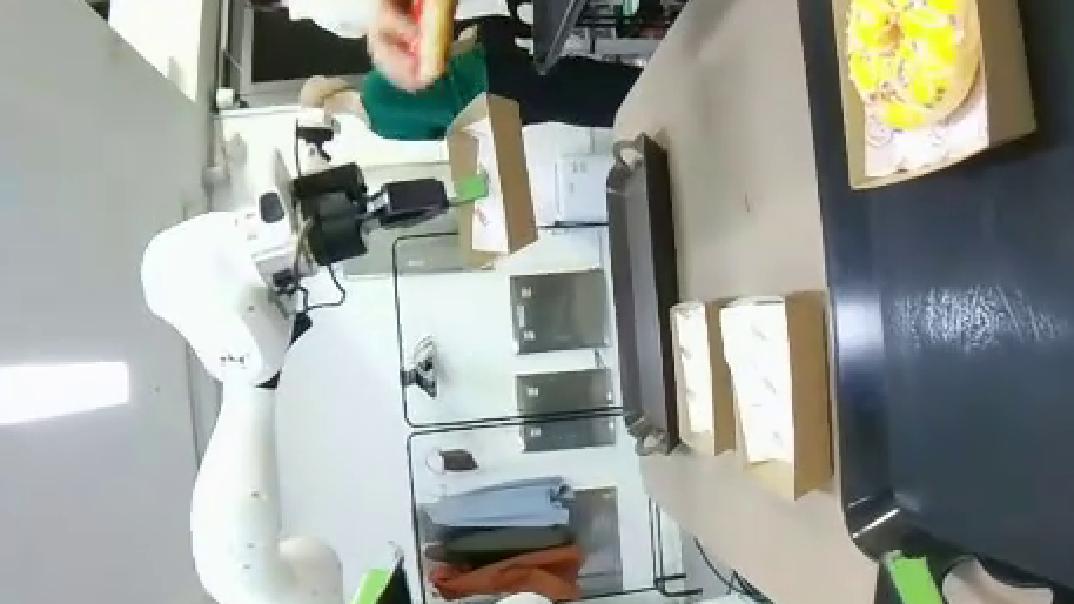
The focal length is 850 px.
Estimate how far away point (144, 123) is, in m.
3.265
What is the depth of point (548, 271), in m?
4.377
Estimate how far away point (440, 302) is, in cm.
426.3
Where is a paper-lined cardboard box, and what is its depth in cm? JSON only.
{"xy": [485, 137], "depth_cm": 72.0}
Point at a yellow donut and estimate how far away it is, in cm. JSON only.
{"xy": [913, 41], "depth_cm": 35.8}
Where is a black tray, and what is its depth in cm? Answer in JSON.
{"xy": [1023, 360], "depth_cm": 35.2}
